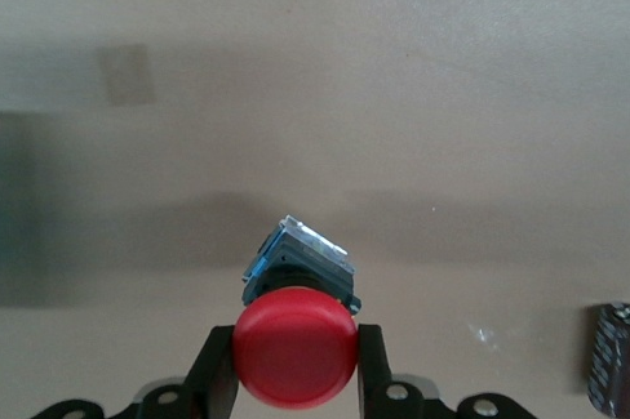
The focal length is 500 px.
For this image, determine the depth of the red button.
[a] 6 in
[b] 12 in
[a]
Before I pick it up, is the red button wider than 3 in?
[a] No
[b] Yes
[a]
